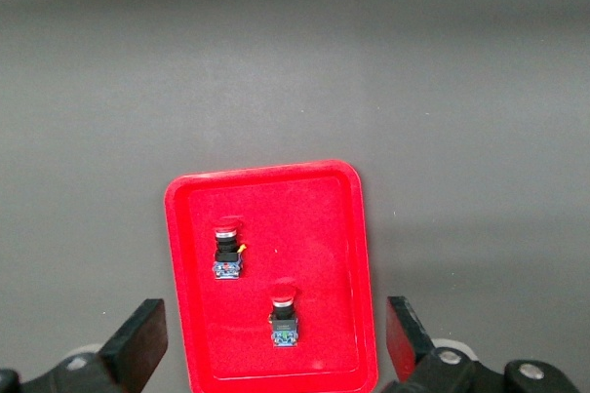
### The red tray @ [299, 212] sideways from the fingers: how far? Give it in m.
0.007 metres right.

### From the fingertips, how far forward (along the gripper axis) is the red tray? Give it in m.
Approximately 0.362 metres.

